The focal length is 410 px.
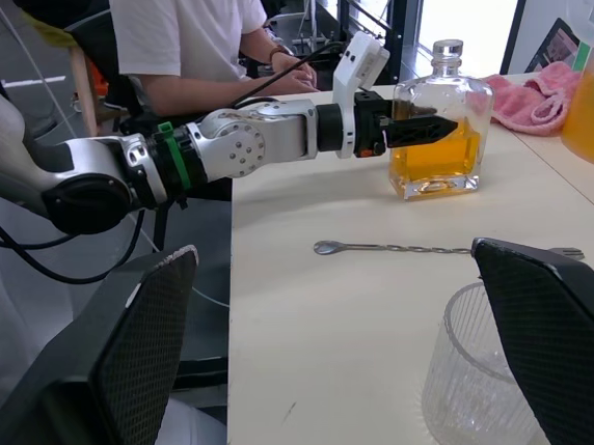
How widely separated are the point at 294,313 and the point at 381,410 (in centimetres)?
10.2

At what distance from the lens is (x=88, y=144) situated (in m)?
0.35

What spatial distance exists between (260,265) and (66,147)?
0.19 meters

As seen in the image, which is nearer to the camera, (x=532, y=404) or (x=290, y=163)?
(x=532, y=404)

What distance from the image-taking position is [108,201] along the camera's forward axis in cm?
34.1

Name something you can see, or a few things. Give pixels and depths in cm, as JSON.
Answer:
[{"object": "person", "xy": [192, 32], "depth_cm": 90.6}, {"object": "square bottle", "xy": [435, 164], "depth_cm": 43.5}]

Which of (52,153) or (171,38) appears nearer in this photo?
(52,153)

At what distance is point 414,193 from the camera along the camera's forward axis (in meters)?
0.45

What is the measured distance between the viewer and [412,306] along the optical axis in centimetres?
34.1

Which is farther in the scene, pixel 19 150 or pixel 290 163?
pixel 290 163

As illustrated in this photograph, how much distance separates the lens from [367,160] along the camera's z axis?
1.720ft

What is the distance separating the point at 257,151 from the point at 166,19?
621 mm

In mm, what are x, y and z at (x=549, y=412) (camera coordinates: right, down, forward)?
(47, 35, 75)

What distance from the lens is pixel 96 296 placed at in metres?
0.07

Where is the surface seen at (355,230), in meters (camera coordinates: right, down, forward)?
(0.060, 0.008, 0.420)

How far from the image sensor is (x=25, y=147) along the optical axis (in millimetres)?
313

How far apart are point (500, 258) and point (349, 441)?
0.21 m

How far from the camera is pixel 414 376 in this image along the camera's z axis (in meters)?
0.29
